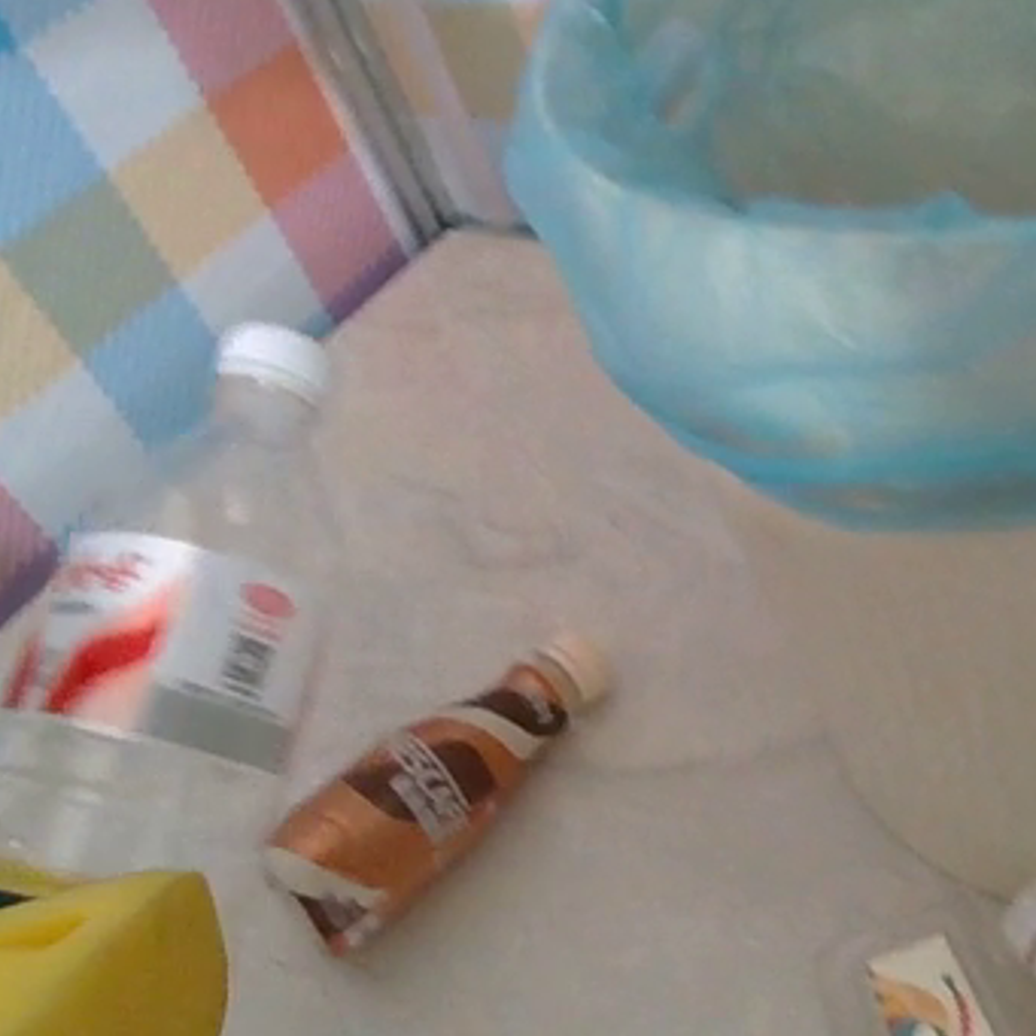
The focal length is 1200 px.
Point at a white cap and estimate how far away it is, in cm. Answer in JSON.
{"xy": [268, 353], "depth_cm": 32.9}
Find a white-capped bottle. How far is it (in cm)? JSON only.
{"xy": [135, 748], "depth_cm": 27.5}
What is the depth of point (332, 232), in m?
0.915
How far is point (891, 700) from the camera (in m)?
0.346
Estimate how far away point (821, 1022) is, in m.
0.415
